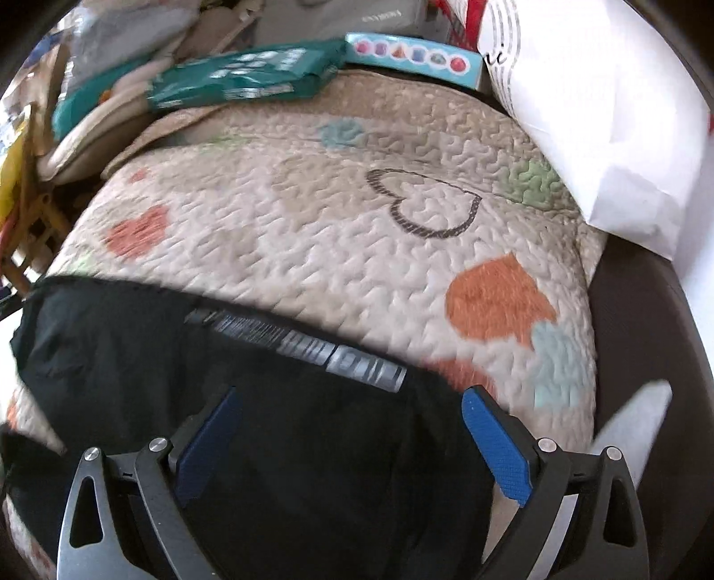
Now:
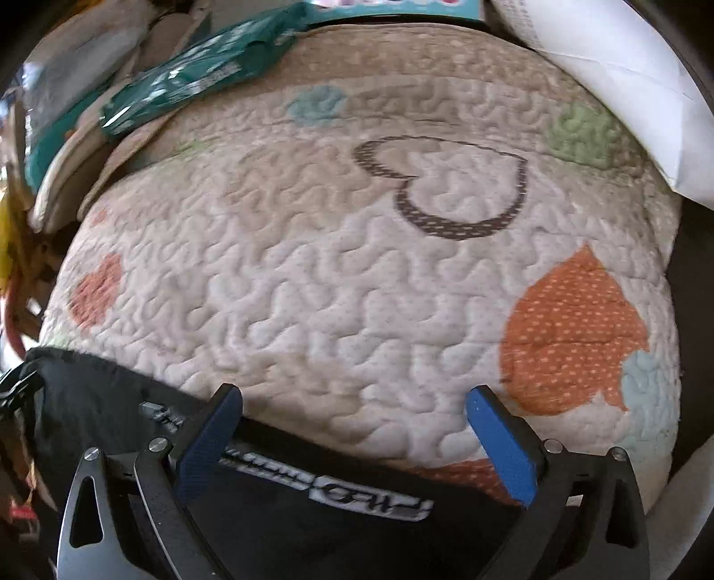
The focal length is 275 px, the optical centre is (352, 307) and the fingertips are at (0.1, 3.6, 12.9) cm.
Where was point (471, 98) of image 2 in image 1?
[452, 150]
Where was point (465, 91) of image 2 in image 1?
[449, 143]
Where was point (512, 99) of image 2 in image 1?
[482, 154]
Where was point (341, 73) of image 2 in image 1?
[364, 113]
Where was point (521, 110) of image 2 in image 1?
[487, 162]
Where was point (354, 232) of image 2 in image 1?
[364, 223]
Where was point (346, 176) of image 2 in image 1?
[360, 189]
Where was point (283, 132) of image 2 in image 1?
[313, 148]
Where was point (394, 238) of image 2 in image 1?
[388, 230]
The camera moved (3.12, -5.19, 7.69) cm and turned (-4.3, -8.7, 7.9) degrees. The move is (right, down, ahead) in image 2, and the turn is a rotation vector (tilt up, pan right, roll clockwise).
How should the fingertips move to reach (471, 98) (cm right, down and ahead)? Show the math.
Match in image 1: (452, 150)
Lens distortion: too large to triangulate
Depth by eye ≈ 16.8 cm
Right of the camera ≈ 10.2 cm
Down from the camera ≈ -17.9 cm
From the fingertips = (right, down, depth) - fingertips = (10.2, -17.9, 16.8) - (0.1, 3.6, 12.9) = (10.1, -21.5, 3.9) cm
Would closing now pinch that exact spot? no
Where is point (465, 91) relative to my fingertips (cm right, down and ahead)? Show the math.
Match in image 1: (449, 143)
Lens distortion: too large to triangulate
Depth by eye ≈ 16.7 cm
Right of the camera ≈ 9.7 cm
Down from the camera ≈ -18.7 cm
From the fingertips = (right, down, depth) - fingertips = (9.7, -18.7, 16.7) - (0.1, 3.6, 12.9) = (9.6, -22.3, 3.8) cm
Would closing now pinch that exact spot? no
